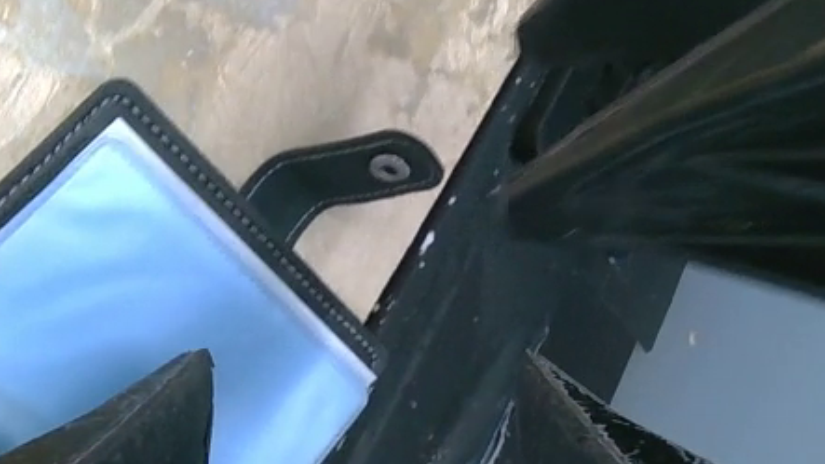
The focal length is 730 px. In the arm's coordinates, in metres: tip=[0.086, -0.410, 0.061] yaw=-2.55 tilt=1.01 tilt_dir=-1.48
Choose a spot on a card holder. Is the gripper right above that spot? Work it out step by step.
Card holder: at (114, 258)
Spot straight below the gripper: (275, 349)
Offset right in the picture ≈ -0.039 m
Offset up in the picture ≈ 0.023 m
Picture right, in the arm's axes = (cos(yaw), sin(yaw)) = (cos(-2.55), sin(-2.55)) = (-0.830, -0.558)
Picture up, in the arm's axes = (-sin(yaw), cos(yaw)) = (0.558, -0.830)
Move = offset right · picture right + offset up · picture up = -0.039 · (-0.830, -0.558) + 0.023 · (0.558, -0.830) = (0.045, 0.003) m
Goal = tip + move = (0.086, -0.410) + (0.045, 0.003) = (0.131, -0.407) m
Distance to move = √(0.045² + 0.003²) = 0.045 m
Lined up (within 0.02 m)? 0.045 ≥ 0.02, so no
